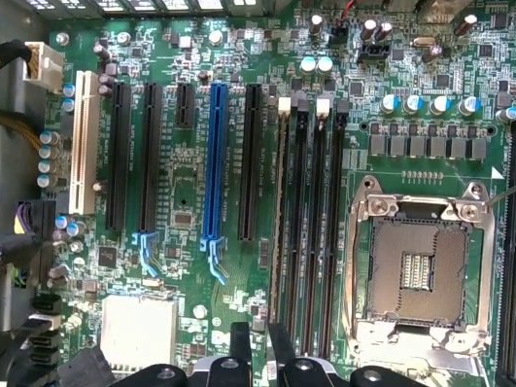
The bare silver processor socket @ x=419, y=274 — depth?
8.4 in

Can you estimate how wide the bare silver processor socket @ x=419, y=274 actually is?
3.1 in

